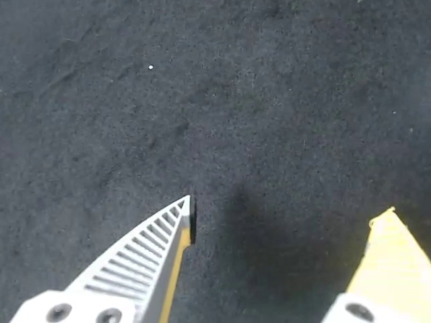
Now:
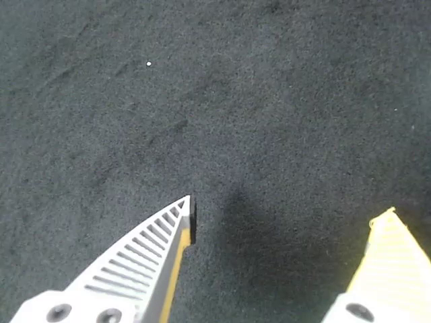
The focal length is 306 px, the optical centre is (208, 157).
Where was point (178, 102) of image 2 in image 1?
[179, 105]
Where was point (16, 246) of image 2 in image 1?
[19, 248]
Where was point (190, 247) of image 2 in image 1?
[190, 248]
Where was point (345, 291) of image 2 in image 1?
[344, 291]
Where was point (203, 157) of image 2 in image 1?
[204, 159]
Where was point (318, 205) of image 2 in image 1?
[318, 206]
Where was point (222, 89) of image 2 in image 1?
[223, 92]
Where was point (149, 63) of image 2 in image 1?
[151, 66]
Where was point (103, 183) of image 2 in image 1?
[105, 185]
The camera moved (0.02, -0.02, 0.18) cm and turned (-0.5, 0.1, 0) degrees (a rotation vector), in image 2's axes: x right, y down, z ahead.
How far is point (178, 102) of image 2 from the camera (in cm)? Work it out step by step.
Same point in image 1: (179, 105)
Lens distortion: small
Corrected for the turn = (179, 105) rotated by (0.5, -0.1, 0) degrees = (178, 102)
Parallax in x = 178 - 178 = 0 px, too small to triangulate
Depth by eye ~ 15.1 cm
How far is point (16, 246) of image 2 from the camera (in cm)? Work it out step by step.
Same point in image 1: (19, 248)
Lens distortion: small
Corrected for the turn = (19, 248) rotated by (0.5, -0.1, 0) degrees = (19, 245)
Parallax in x = 19 - 16 = 3 px, too small to triangulate
Depth by eye ~ 15.9 cm
